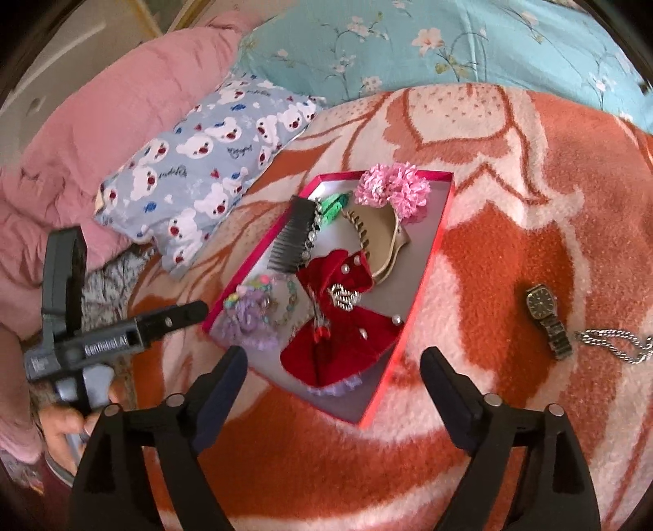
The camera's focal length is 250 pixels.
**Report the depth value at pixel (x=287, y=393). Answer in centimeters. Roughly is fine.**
19 cm

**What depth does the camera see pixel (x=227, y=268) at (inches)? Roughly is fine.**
14 in

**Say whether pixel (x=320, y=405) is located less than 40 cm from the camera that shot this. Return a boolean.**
true

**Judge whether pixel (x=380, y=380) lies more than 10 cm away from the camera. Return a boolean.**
true

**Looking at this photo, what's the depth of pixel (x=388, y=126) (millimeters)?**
405 mm

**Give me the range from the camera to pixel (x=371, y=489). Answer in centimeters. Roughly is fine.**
13 cm

